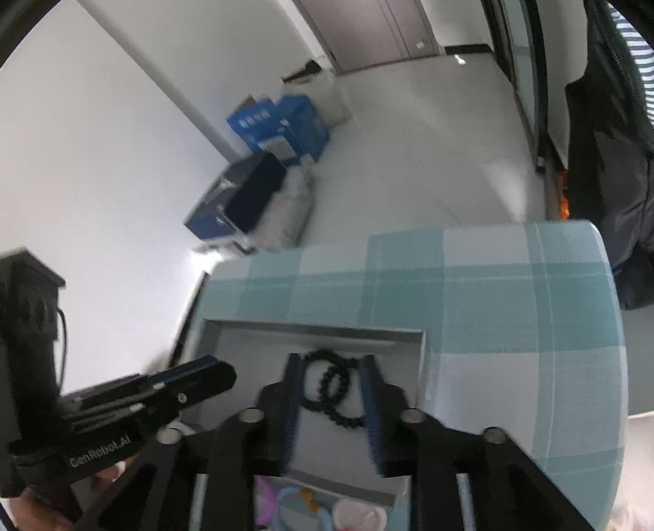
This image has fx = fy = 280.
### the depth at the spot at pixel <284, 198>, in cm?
Looks like 93.7 centimeters.

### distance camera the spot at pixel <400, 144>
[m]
It's roughly 1.023 meters from the lens.

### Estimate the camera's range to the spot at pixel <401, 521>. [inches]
I'd estimate 4.8 inches.

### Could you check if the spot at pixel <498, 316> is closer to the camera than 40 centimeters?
yep

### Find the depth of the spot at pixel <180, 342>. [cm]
89.8 centimeters or so.

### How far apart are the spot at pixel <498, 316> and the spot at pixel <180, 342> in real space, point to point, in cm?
roughly 102.2 centimeters

